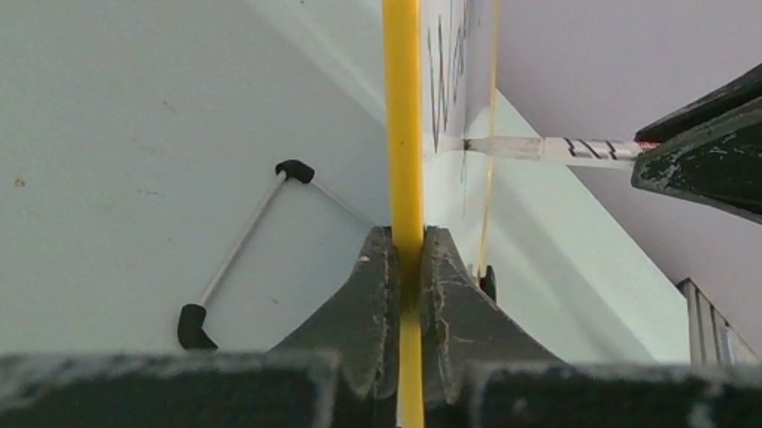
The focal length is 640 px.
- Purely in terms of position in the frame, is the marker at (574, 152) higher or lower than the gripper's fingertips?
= higher
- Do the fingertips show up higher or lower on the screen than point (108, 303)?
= higher
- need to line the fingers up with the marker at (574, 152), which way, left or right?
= right
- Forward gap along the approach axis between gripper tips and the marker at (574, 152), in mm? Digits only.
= 77
